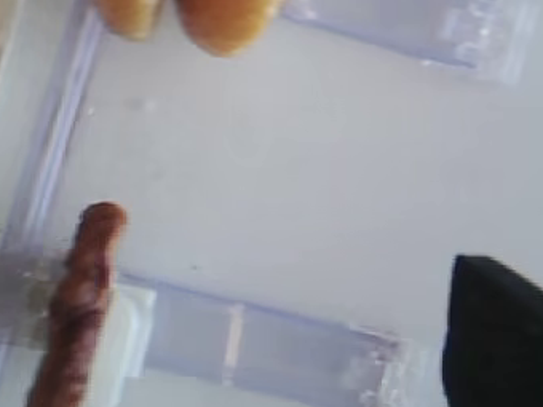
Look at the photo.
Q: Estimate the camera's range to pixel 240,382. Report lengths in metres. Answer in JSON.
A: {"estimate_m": 0.321}
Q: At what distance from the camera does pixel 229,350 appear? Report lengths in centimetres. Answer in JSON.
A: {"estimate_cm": 31.9}
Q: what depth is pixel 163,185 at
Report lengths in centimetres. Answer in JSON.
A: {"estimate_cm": 30.8}
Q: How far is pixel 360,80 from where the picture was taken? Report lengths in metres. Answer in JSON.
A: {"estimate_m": 0.318}
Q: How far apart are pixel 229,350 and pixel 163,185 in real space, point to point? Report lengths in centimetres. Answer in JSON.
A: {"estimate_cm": 7.2}
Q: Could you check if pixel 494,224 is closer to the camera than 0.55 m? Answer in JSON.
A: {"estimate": true}
